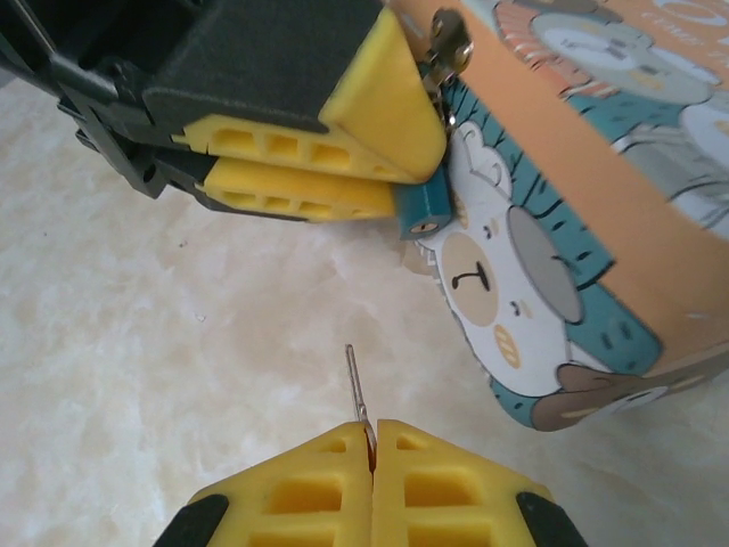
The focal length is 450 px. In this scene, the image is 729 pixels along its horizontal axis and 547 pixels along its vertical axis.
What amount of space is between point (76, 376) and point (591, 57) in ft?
0.880

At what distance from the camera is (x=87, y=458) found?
8.29 inches

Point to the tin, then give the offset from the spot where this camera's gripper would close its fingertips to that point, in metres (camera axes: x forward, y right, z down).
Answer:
(580, 227), offset (-0.009, 0.040, -0.045)

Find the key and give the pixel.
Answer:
[355,385]

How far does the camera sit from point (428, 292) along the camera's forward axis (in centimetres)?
21.0

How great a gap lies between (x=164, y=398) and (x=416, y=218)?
16.3 cm

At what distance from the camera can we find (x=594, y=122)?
0.269ft

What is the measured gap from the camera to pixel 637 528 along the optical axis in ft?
0.474

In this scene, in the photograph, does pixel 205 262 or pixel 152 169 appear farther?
pixel 205 262

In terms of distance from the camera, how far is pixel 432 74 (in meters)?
0.125

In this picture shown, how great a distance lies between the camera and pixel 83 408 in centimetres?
22.6

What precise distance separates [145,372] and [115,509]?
6.4 centimetres

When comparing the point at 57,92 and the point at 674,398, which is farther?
the point at 674,398

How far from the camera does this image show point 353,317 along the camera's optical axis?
213mm

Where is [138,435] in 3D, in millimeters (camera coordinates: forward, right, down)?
(210, -107, 74)

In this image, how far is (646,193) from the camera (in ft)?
0.245

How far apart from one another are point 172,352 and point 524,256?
191 mm

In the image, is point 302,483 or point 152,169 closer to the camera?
point 302,483

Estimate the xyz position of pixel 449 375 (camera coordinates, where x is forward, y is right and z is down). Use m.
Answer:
(0.187, 0.035, 0.041)
